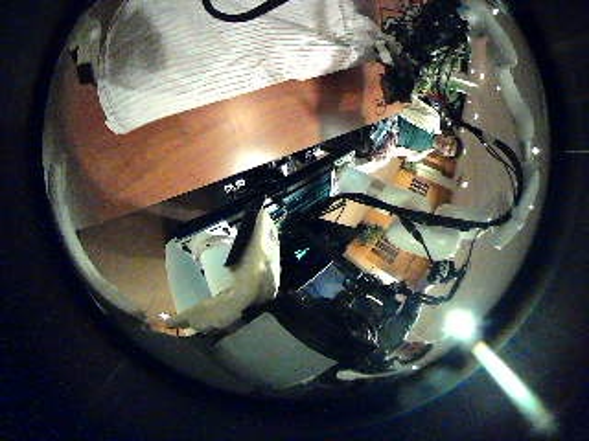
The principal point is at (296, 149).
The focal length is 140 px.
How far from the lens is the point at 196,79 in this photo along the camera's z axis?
0.10 meters

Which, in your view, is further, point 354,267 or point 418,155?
point 418,155

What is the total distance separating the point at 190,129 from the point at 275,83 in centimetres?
12.3

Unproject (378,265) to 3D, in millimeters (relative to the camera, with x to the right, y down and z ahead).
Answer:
(2469, 3537, 2968)

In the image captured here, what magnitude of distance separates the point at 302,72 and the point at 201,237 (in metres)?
0.36

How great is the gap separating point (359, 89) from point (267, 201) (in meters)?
0.36

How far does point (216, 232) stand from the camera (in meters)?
0.24

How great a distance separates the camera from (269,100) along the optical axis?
186 millimetres

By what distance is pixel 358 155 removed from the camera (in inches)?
34.59

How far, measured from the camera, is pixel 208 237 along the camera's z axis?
23.0 centimetres

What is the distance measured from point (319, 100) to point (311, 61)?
77mm

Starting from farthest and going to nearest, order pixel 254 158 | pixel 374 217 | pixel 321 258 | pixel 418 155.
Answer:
1. pixel 374 217
2. pixel 418 155
3. pixel 321 258
4. pixel 254 158

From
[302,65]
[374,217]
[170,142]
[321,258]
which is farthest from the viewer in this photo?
[374,217]

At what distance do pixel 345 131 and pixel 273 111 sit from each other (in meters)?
0.20

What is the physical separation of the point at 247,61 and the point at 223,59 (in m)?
0.03

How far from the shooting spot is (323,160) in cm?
43.9

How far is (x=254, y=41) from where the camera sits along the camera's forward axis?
0.387 ft

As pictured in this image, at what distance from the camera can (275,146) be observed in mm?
218

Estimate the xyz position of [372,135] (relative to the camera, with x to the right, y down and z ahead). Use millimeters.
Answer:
(504, -91, 849)

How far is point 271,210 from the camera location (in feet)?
1.09

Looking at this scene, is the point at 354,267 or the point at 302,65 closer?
the point at 302,65

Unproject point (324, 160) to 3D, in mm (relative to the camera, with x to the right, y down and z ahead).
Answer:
(90, 38, 438)

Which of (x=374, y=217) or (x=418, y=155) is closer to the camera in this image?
(x=418, y=155)
